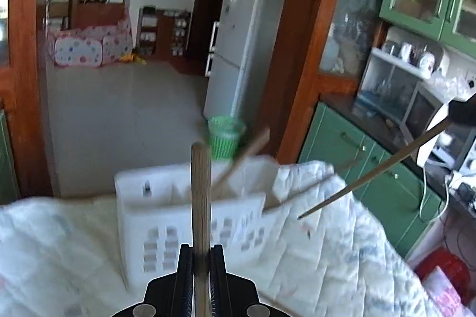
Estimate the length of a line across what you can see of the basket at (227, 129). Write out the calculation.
True span ≈ 21.0 cm
Edge pixels: (209, 138), (240, 138)
Span in pixels = 240 - 209 = 31 px
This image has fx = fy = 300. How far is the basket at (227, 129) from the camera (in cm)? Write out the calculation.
Distance = focal length * true span / span in pixels = 300 * 21.0 / 31 = 203.2 cm
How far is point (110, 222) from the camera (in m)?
0.425
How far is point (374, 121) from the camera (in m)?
1.143
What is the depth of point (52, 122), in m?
2.189
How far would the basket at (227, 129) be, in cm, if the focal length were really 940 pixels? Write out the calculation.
Distance = focal length * true span / span in pixels = 940 * 21.0 / 31 = 636.8 cm
